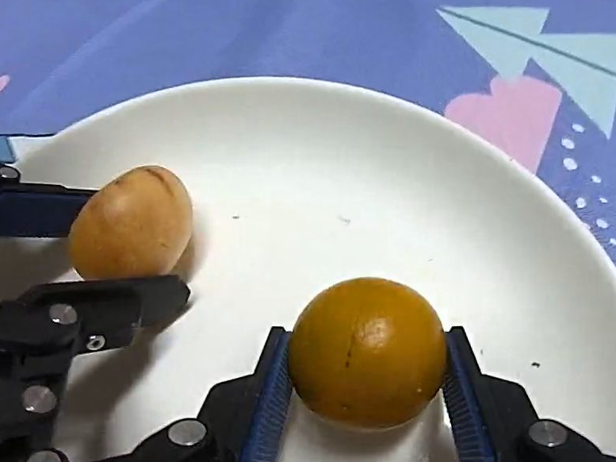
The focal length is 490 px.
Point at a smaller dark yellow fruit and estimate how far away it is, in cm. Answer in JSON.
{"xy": [365, 344], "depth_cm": 9.9}
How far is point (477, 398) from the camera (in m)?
0.09
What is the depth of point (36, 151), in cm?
16.0
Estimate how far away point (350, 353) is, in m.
0.10
